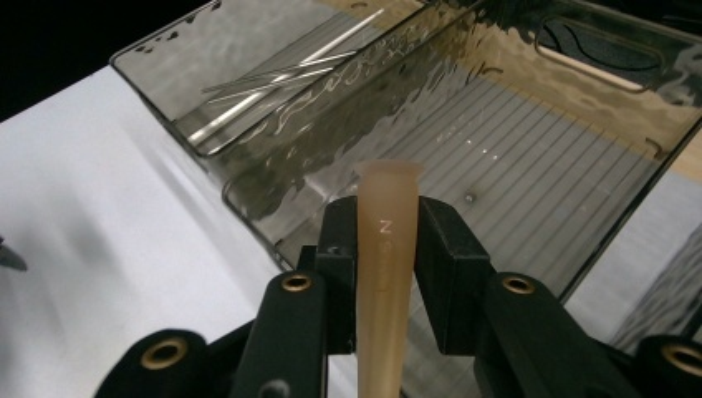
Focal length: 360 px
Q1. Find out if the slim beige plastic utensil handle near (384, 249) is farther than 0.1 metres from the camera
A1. no

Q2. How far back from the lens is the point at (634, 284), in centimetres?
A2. Close to 20.7 centimetres.

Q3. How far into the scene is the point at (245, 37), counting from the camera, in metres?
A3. Somewhere near 0.340 metres.

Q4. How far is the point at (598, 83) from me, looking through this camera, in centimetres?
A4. Somewhere near 26.0 centimetres.

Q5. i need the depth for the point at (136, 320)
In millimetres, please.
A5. I'd say 238 millimetres.

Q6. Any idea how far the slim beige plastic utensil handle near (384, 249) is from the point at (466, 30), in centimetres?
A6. They're about 24.1 centimetres apart.

